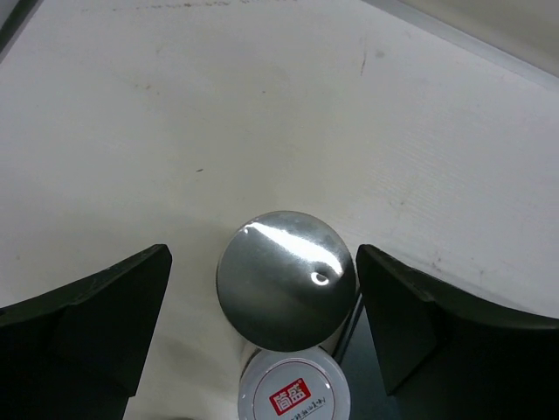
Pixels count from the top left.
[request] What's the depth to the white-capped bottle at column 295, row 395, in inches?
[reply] The depth is 7.1 inches.
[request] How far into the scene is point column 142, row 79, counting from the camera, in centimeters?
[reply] 30.2 centimeters from the camera.
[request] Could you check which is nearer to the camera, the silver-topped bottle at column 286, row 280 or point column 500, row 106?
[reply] The silver-topped bottle at column 286, row 280, I think.
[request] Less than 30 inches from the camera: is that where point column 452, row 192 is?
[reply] Yes
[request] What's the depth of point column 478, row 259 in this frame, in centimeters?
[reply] Roughly 29.8 centimeters.
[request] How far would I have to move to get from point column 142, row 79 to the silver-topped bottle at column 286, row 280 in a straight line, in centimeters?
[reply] That's roughly 25.4 centimeters.
